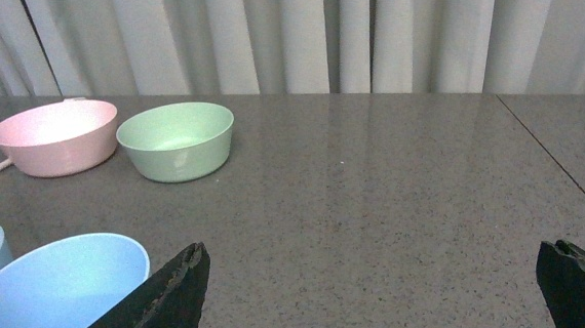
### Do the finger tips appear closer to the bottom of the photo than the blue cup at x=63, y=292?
No.

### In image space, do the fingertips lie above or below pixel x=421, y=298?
The fingertips appear above pixel x=421, y=298 in the image.

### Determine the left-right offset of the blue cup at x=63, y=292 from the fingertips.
Just about 0.154m left.

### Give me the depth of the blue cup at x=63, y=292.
Depth: 0.222m.

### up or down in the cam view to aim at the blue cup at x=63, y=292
Looks like down.

